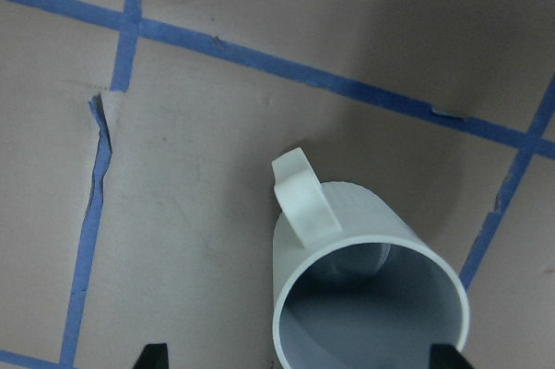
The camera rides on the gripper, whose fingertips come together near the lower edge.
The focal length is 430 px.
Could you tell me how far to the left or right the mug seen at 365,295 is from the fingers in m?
Right 0.050 m.

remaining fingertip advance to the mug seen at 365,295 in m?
About 0.099 m.

